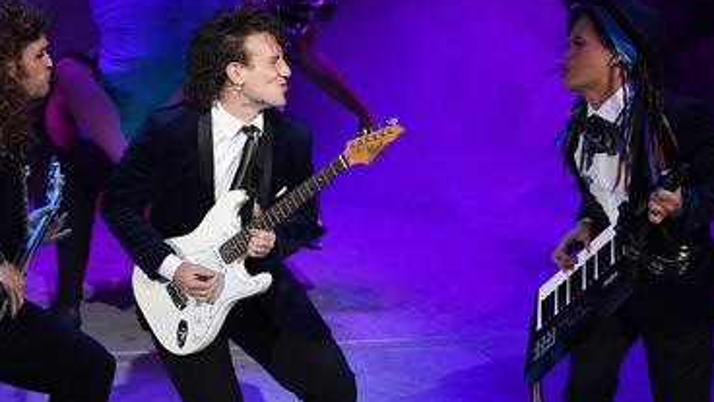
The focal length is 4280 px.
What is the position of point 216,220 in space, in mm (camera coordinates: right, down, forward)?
(-404, 56, 12294)

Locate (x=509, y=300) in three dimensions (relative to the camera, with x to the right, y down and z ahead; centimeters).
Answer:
(66, 43, 1850)

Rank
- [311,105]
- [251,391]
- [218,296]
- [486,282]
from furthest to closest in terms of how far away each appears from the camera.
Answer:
1. [311,105]
2. [486,282]
3. [251,391]
4. [218,296]

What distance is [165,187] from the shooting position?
12419 mm

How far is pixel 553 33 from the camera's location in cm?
2409

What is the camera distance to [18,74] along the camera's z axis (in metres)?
11.7

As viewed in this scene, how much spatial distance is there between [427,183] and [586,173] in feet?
31.8

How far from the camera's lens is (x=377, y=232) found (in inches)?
813

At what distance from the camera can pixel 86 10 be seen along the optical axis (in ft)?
76.6

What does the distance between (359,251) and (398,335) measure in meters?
2.54

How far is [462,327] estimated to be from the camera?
17.8 meters

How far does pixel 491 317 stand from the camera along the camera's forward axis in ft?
59.1

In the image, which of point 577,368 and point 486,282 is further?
point 486,282

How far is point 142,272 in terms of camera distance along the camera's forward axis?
488 inches

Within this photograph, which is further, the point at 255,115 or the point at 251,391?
the point at 251,391

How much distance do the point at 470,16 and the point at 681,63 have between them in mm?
2034

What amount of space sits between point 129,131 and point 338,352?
5.15 meters

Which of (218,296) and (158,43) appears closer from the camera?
(218,296)

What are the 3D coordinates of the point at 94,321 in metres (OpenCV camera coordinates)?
(-1.11, 0.51, 18.00)

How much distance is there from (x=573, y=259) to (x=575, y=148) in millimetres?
342

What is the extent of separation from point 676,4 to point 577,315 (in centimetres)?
962

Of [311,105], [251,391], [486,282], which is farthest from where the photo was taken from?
[311,105]

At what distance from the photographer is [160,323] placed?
12.3m
